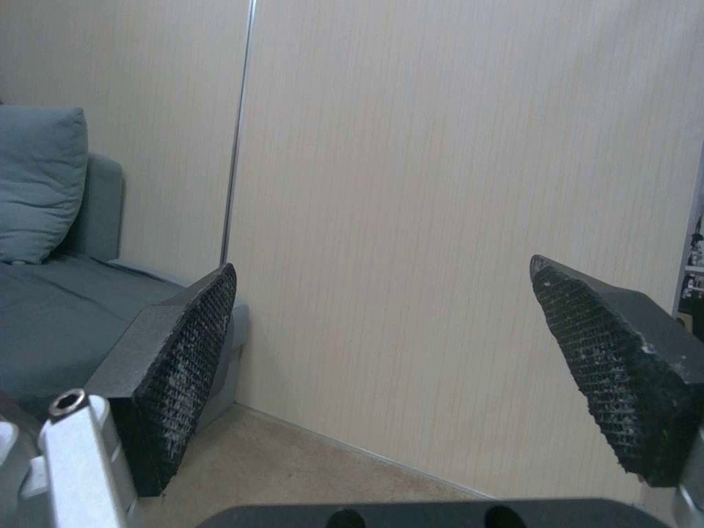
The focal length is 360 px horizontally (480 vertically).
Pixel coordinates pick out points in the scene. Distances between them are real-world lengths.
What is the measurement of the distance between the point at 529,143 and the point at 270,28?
2.564 ft

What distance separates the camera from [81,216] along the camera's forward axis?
1160 millimetres

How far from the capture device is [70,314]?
0.741 meters

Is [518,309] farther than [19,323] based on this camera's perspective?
Yes

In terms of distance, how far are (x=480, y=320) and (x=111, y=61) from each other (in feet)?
4.522

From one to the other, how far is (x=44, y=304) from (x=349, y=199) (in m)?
0.744

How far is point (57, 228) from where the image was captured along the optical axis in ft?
3.473

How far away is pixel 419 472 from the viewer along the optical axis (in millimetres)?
1072

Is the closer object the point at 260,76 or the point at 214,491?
the point at 214,491

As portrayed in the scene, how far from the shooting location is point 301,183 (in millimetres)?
1101

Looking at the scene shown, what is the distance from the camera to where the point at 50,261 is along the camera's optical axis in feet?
3.426

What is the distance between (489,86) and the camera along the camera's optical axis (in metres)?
0.919

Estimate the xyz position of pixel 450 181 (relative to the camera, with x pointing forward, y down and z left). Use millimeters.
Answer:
(971, -173, -262)

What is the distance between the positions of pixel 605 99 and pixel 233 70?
103.4 cm

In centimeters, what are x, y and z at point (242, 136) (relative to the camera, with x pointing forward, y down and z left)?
(114.3, -31.3, 35.7)

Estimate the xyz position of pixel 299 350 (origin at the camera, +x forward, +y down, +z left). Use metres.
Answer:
(1.144, 0.200, 0.173)

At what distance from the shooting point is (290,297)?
44.86 inches

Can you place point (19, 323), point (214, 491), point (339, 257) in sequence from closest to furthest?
1. point (19, 323)
2. point (214, 491)
3. point (339, 257)

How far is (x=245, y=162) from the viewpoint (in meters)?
1.147

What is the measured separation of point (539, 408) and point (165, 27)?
1.420 metres

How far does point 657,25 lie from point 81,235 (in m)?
1.655

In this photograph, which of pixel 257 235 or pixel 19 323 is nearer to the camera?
pixel 19 323

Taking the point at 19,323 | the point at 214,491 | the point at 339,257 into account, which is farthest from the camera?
the point at 339,257
